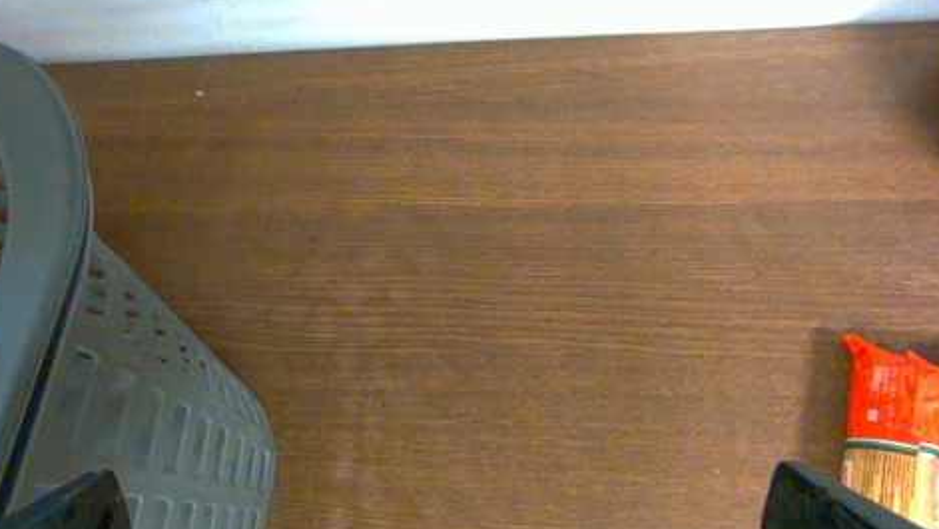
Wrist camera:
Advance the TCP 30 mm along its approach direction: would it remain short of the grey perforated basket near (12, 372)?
Yes
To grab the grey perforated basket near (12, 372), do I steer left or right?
Confirmed: left.
